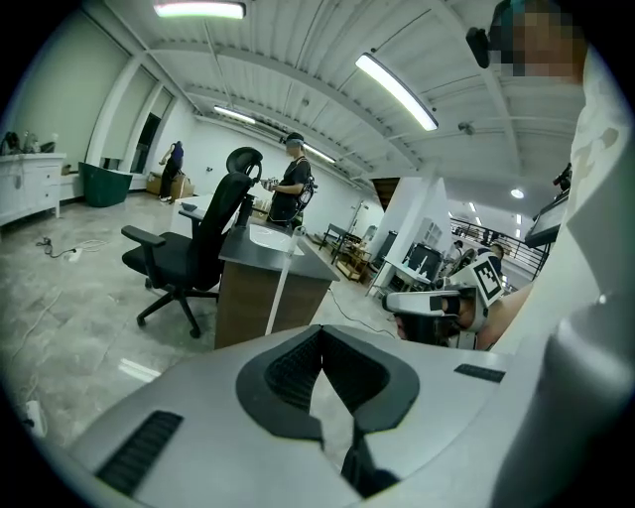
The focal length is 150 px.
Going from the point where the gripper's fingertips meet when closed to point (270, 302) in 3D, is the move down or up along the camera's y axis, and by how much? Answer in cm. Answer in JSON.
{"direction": "down", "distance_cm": 15.6}

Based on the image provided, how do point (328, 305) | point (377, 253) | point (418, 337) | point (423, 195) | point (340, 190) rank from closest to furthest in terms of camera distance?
point (418, 337) → point (328, 305) → point (423, 195) → point (377, 253) → point (340, 190)

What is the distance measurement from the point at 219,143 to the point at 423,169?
532.5 centimetres

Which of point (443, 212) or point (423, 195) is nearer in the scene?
point (423, 195)

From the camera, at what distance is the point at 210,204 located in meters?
0.531

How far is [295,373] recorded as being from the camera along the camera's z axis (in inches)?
2.61

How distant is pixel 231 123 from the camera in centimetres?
318.5

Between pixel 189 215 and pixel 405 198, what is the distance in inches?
142.80

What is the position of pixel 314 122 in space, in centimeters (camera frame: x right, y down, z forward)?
(-10.8, -291.9, 276.3)

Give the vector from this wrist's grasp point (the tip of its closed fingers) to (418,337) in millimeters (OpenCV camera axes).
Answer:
(139, 74, 70)

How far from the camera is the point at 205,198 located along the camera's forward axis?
1.729m

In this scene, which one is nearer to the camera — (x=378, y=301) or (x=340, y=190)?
(x=378, y=301)

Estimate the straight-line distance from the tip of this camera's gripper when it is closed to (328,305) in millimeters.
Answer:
1776

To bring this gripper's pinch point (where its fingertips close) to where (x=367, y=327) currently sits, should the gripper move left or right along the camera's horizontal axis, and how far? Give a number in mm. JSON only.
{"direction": "right", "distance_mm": 569}

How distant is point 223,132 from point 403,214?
5.396 meters

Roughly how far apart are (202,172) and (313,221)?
12.473 feet

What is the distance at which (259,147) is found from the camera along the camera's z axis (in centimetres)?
387.1

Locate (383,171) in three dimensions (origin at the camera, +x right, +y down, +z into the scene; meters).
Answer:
(1.687, -2.111, 3.468)

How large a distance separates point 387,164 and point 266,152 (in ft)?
11.590

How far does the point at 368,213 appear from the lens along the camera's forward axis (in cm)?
480.0

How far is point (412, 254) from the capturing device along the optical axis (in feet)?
8.137

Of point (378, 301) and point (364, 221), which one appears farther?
point (364, 221)

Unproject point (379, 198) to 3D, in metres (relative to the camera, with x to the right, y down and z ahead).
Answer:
(1.849, -1.617, 4.257)

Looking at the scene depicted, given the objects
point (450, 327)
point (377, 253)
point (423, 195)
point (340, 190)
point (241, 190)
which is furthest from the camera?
point (340, 190)

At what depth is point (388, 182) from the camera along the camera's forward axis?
371.1 centimetres

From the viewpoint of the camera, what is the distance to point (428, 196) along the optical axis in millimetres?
2270

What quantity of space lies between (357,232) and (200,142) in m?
5.730
